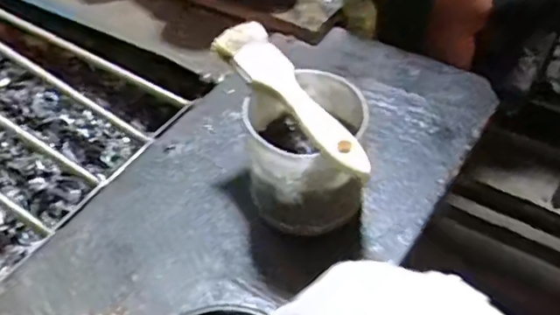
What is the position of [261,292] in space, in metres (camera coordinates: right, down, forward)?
(-0.014, 0.098, 0.420)

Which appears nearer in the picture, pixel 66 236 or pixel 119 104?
pixel 66 236

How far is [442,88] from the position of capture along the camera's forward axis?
552 mm

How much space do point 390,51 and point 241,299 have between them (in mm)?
303

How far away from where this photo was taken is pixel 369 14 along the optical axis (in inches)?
24.15

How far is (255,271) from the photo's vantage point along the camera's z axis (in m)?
0.432

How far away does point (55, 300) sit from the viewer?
42.2 centimetres

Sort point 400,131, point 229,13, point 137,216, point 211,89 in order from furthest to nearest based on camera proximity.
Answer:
point 229,13 > point 211,89 > point 400,131 > point 137,216

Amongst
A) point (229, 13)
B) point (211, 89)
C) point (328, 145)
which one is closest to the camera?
point (328, 145)

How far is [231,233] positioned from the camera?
0.453 m

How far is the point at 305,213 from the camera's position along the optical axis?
415mm

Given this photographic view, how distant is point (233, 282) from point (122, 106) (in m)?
0.384

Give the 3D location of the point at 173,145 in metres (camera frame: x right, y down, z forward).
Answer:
(-0.096, -0.011, 0.524)

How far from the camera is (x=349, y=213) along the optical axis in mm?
431

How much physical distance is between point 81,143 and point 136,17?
0.167 m

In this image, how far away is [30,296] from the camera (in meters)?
0.426

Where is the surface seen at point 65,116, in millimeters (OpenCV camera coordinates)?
(-265, -50, 714)

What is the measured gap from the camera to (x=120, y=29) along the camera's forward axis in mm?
699

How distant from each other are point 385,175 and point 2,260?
0.373m

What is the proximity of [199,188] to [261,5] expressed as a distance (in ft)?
0.851

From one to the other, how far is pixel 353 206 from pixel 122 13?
0.429m

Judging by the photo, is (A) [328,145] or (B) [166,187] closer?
(A) [328,145]

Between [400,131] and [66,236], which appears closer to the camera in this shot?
[66,236]
